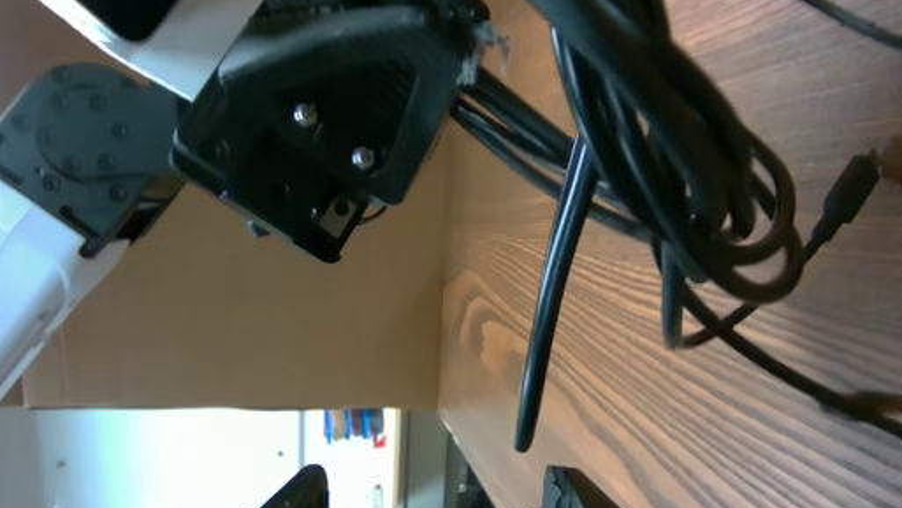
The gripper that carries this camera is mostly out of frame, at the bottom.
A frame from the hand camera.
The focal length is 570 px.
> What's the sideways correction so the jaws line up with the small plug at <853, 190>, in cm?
Around 15.1 centimeters right.
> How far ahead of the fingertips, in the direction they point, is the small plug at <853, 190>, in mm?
134 millimeters.
